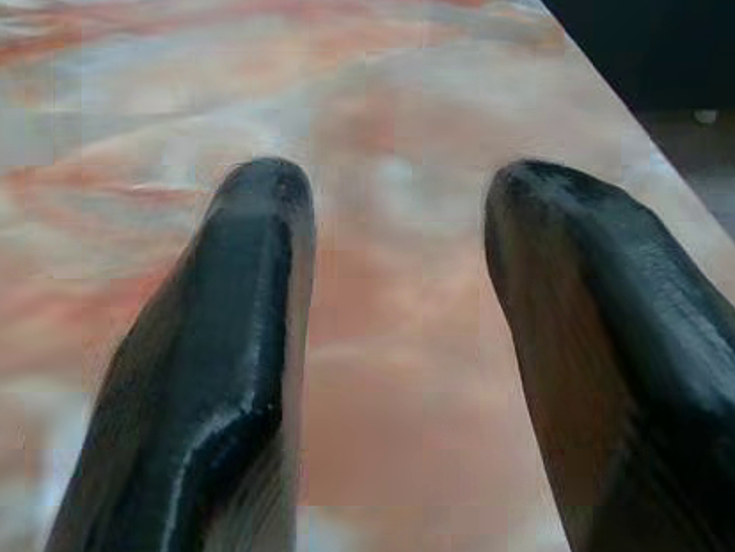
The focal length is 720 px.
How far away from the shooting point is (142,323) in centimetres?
6.6

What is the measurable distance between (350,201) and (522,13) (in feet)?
0.740

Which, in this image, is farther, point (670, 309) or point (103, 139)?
point (103, 139)

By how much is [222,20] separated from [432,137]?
0.559 ft

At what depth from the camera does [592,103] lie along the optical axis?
12.84 inches

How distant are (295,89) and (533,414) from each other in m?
0.262

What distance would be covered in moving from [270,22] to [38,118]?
15.0 cm

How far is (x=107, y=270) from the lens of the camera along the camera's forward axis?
215mm

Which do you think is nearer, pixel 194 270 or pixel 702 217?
pixel 194 270

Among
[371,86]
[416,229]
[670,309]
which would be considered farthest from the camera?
[371,86]

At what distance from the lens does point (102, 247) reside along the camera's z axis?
0.740ft

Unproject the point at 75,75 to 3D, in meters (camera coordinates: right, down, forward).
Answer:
(-0.143, -0.098, 0.332)

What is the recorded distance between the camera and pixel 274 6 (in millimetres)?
411

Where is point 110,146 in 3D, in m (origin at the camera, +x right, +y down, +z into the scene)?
(-0.105, -0.053, 0.282)

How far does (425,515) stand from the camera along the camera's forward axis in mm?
144

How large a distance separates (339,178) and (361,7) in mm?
191

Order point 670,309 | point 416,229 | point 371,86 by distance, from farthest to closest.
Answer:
1. point 371,86
2. point 416,229
3. point 670,309

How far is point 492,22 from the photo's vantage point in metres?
0.401

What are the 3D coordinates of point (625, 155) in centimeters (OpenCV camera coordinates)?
(10.2, -4.8, 28.9)

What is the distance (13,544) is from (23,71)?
267 millimetres

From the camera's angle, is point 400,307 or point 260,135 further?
point 260,135

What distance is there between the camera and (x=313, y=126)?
0.986ft

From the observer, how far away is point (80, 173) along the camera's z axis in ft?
0.867
